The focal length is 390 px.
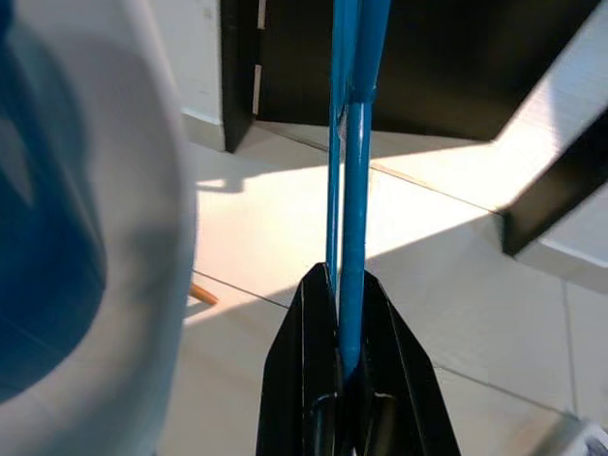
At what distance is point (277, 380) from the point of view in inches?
2.75

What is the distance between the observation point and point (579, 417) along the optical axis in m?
0.853

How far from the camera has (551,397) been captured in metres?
0.863

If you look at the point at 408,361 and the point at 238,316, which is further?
the point at 238,316

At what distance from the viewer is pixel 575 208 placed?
852mm

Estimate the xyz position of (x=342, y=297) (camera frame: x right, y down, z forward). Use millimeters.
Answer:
(7, 12, 68)

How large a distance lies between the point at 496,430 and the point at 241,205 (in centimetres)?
75.6

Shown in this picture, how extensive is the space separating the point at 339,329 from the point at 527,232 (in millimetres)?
1035

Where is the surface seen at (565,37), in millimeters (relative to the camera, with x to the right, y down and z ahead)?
(646, -471, 952)

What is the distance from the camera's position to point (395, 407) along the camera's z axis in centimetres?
6.5

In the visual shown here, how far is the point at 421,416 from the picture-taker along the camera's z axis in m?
0.063

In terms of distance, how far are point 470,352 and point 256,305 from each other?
494mm

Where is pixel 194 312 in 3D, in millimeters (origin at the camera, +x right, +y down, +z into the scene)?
(-236, 180, 839)

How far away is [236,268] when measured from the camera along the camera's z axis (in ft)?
2.956

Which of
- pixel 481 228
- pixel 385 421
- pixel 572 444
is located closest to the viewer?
pixel 385 421

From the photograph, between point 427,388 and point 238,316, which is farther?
point 238,316

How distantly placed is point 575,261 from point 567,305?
0.114 metres

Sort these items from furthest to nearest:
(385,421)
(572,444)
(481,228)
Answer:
1. (481,228)
2. (572,444)
3. (385,421)

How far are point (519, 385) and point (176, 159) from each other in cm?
87.5

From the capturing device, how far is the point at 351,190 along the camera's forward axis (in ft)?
0.220

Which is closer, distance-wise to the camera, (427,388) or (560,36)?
(427,388)

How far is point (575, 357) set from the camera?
0.917 metres

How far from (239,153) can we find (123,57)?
747 mm
